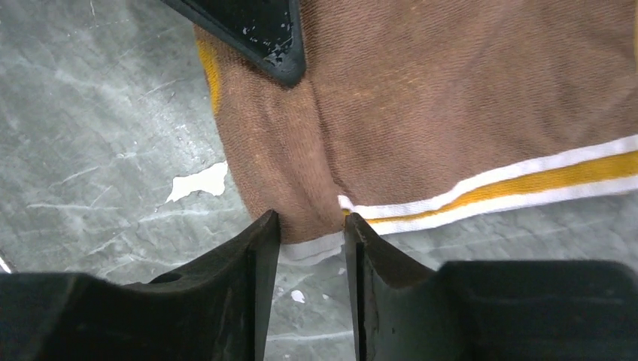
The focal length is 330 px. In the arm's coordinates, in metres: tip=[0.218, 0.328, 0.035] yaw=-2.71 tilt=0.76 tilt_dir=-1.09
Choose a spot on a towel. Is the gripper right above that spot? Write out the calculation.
Towel: pixel (455, 116)
Going straight down, the gripper lands at: (314, 215)
Gap right in the image: about 0.064 m
Gap up in the image: about 0.046 m
Image right, in the arm's axes = (cos(yaw), sin(yaw)) = (cos(-2.71), sin(-2.71)) = (-0.908, -0.418)
Image up, in the arm's axes = (-sin(yaw), cos(yaw)) = (0.418, -0.908)
Move = gap right * image right + gap up * image up = 0.064 * (-0.908, -0.418) + 0.046 * (0.418, -0.908) = (-0.039, -0.069) m
New position = tip + move = (0.218, 0.328) + (-0.039, -0.069) = (0.179, 0.259) m
Distance to move = sqrt((-0.039)^2 + (-0.069)^2) = 0.079 m
Lined up (within 0.02 m)? 0.079 >= 0.02, so no
